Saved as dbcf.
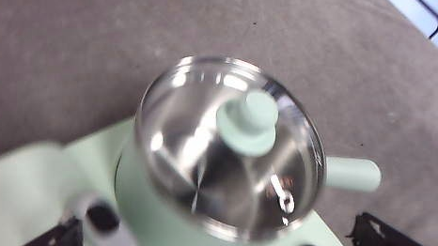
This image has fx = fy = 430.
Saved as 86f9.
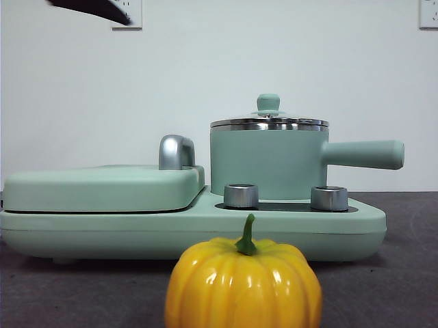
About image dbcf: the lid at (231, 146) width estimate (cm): 15
